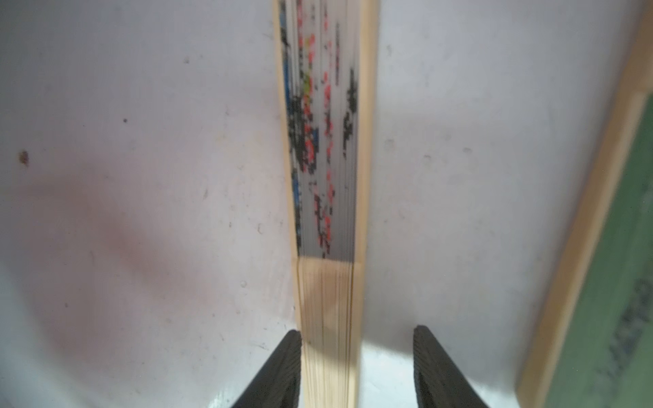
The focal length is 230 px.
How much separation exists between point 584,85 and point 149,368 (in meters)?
0.23

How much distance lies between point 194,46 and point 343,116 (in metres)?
0.07

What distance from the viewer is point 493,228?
0.269 ft

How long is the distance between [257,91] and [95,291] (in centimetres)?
14.5

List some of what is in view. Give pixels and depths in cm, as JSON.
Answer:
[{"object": "fan", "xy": [329, 300], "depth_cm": 10.0}]

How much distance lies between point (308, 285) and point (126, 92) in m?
0.12

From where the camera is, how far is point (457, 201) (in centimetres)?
8.3

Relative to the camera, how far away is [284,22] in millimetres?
80

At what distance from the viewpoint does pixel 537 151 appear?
0.07 m

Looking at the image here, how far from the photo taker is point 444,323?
0.09 metres

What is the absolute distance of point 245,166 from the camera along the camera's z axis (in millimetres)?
99

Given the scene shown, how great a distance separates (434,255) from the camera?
89 millimetres

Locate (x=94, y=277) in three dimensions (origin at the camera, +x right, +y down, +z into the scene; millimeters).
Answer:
(-135, 37, 130)

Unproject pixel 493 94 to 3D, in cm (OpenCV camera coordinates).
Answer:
(5.3, -3.5, 7.6)

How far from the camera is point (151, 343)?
12.9cm

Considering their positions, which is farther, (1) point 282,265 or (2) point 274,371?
(1) point 282,265

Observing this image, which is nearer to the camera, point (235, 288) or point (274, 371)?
point (274, 371)
